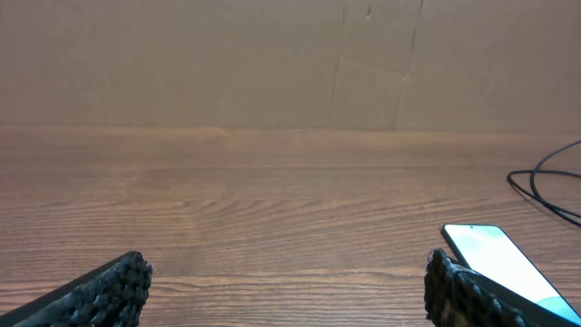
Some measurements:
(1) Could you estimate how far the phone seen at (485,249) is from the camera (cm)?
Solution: The camera is separated from the phone seen at (485,249) by 34cm.
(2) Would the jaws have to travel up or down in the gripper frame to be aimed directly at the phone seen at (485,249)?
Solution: In gripper coordinates, the vertical direction toward the phone seen at (485,249) is down.
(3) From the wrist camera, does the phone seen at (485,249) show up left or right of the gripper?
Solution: In the photo, the phone seen at (485,249) is found to the right of the gripper.
